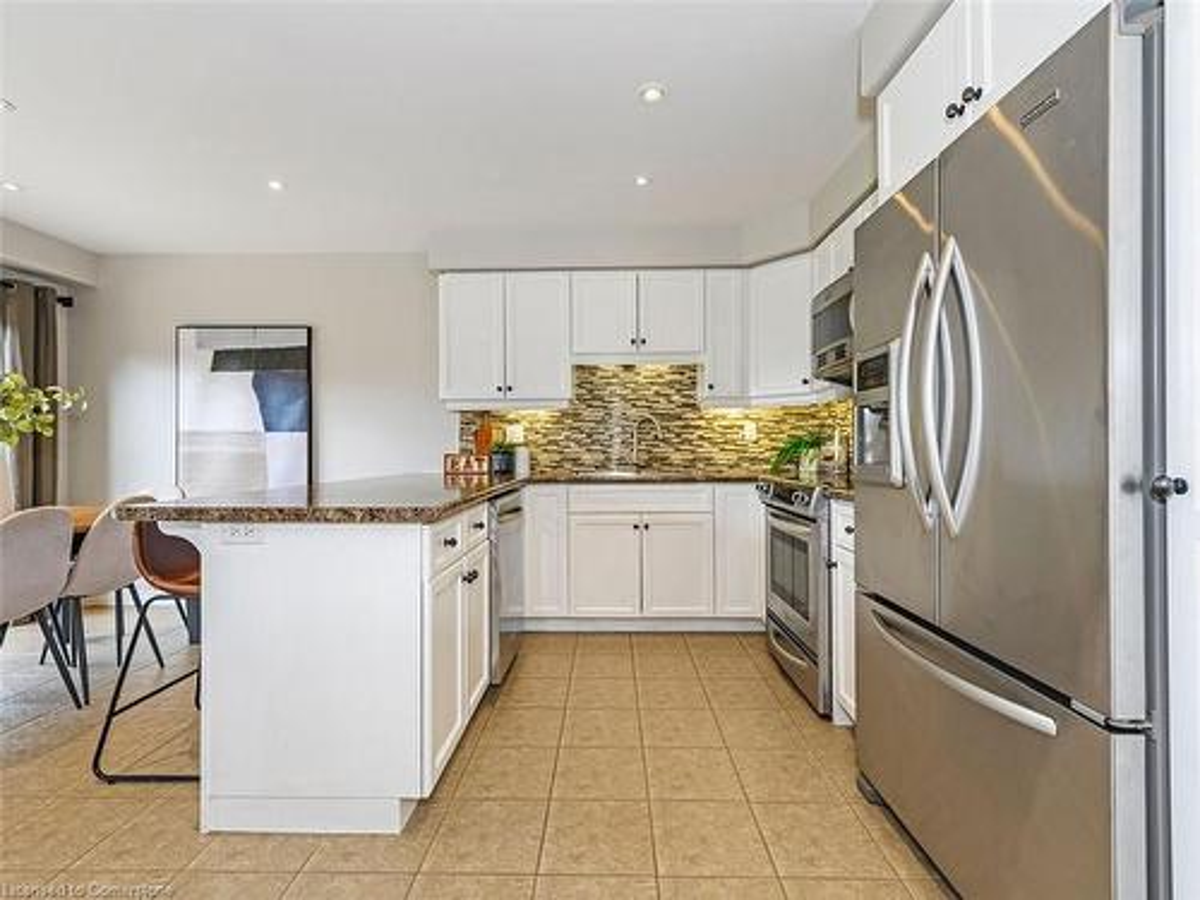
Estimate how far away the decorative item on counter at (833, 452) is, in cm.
400.8
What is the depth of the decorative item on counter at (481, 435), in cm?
457.4
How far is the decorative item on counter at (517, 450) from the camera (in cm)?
460.4
